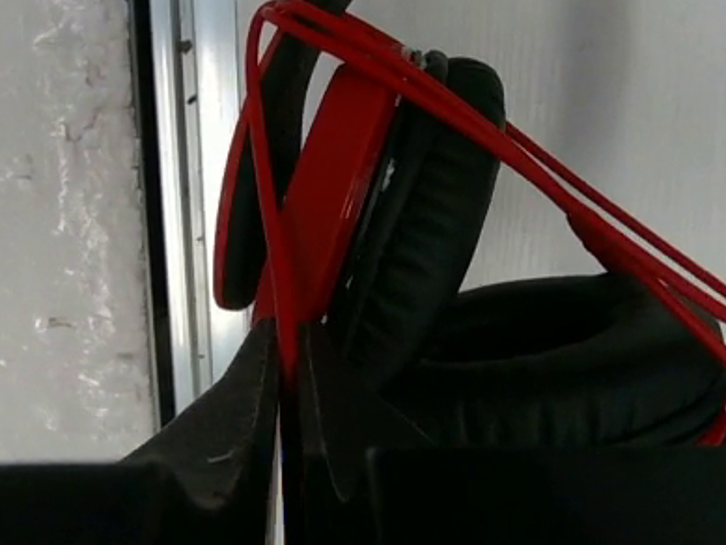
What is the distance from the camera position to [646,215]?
1.064ft

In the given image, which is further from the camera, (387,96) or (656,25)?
(656,25)

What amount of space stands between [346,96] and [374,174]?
18mm

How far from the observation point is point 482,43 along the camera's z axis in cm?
30.1

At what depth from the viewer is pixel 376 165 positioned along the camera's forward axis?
15.1 cm

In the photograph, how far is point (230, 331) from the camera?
0.330 m

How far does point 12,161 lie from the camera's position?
30.1 cm

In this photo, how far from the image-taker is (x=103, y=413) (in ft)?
1.090

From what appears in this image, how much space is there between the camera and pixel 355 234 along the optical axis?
0.151 m

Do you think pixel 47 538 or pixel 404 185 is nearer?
pixel 47 538

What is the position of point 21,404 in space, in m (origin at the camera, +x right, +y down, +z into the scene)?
(-0.157, 0.061, 0.330)

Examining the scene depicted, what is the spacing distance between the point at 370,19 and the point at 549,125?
8.7 centimetres

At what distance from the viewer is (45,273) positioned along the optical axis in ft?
1.032

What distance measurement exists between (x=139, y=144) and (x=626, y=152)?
0.206 m

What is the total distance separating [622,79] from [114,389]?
258mm

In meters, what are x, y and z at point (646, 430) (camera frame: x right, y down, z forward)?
(0.057, 0.032, 0.157)

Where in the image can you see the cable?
(566, 191)

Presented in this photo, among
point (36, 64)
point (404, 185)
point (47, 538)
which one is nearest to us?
point (47, 538)
